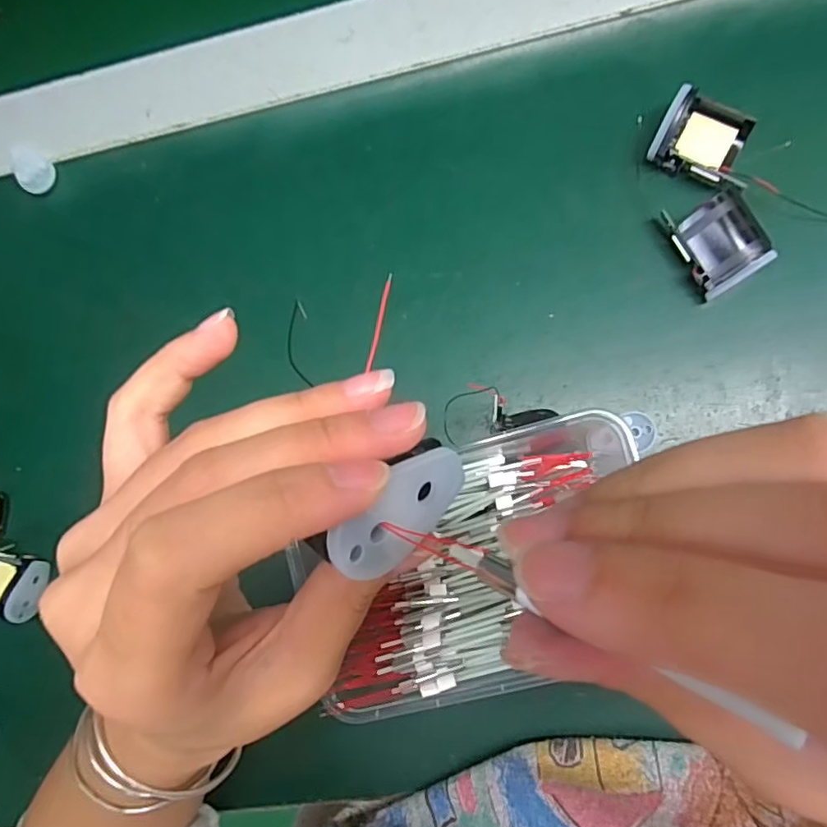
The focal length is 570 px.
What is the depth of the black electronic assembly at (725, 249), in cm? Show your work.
Opposite edges: (663, 211), (713, 299)
Actual span ≈ 5.0 cm
Span in the image = √((713 - 663)² + (299 - 211)²) = 101 px
Distance = focal length · actual span / span in the image = 570 · 5.0 / 101 = 28.2 cm
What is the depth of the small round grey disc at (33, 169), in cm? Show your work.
Opposite edges: (33, 149), (33, 196)
Actual span ≈ 2.8 cm
Span in the image = 196 - 149 = 47 px
Distance = focal length · actual span / span in the image = 570 · 2.8 / 47 = 34.0 cm
